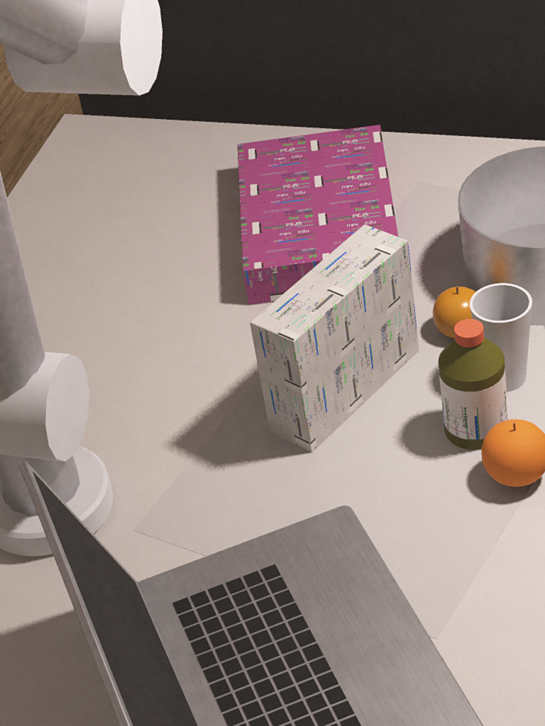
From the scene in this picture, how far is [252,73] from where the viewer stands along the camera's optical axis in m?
2.362

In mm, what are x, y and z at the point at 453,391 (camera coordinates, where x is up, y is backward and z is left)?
(-30, -1739, -190)

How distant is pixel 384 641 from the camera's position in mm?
1588

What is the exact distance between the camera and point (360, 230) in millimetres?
1838

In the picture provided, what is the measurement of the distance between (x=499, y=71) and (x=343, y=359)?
0.632 metres

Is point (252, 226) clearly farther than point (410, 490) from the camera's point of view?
Yes

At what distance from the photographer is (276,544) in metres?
1.702

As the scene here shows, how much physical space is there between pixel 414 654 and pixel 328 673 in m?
0.084

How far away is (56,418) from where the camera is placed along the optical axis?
1.659 m

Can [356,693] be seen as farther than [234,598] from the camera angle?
No

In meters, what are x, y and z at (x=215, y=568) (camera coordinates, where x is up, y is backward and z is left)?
(-0.209, -1.689, 0.058)

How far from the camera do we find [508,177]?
2011mm

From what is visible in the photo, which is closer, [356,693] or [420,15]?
[356,693]

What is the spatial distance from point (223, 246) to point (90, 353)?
0.244 metres

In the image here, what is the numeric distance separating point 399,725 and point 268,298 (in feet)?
2.166

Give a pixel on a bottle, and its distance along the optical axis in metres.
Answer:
[472, 386], 1.724 metres

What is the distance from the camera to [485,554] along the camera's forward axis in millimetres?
1670

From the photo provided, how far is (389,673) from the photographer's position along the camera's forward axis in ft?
5.114
